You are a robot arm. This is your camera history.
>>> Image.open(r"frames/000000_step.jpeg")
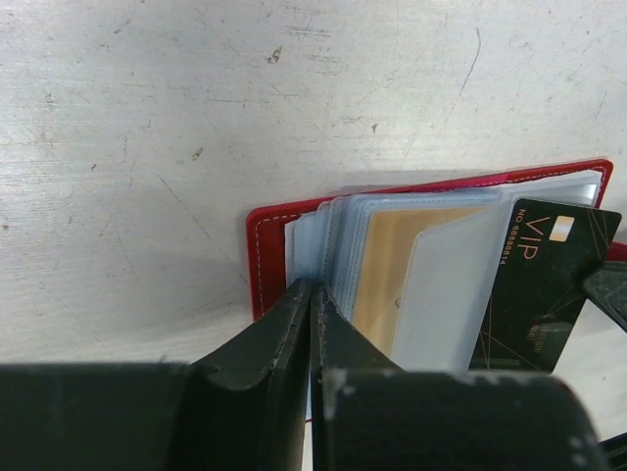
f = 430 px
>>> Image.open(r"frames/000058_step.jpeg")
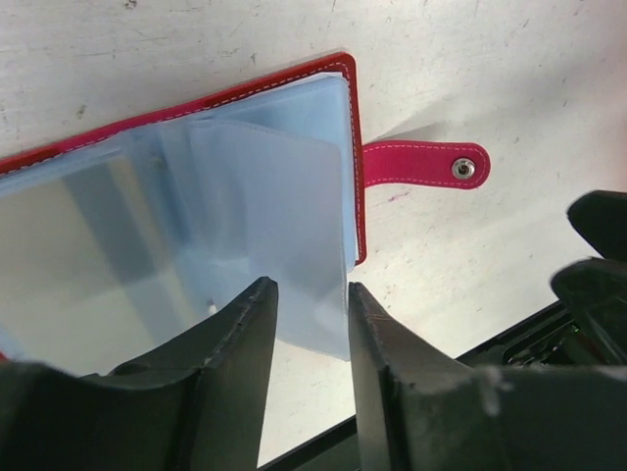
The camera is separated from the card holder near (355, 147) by 176 mm.
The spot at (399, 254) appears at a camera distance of 240 mm.
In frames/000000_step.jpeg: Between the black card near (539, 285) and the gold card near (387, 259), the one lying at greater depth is the black card.
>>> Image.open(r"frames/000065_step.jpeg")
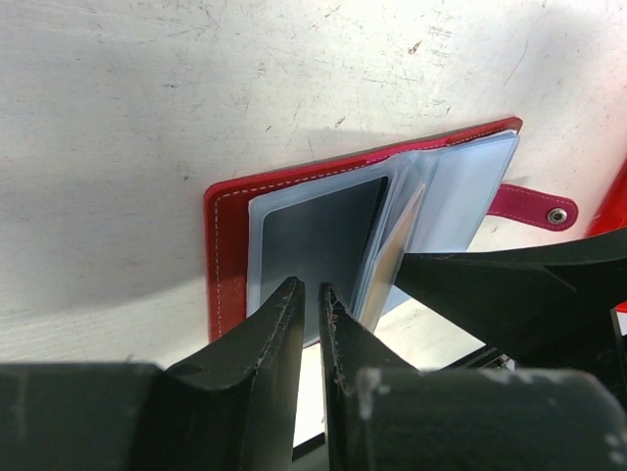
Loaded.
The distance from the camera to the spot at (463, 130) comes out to 181 mm.
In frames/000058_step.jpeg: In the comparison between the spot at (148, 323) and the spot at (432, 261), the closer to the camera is the spot at (148, 323).
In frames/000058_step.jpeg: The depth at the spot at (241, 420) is 86 mm.
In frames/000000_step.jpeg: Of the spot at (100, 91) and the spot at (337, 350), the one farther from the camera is the spot at (100, 91).
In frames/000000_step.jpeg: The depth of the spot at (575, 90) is 155 mm.
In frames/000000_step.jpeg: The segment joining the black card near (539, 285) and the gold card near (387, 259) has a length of 82 mm.
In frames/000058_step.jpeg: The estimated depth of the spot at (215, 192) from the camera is 149 mm.
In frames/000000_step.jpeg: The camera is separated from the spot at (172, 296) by 139 mm.
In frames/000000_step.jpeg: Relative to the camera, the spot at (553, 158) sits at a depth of 168 mm.
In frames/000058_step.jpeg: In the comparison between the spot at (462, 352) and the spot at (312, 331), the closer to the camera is the spot at (312, 331).
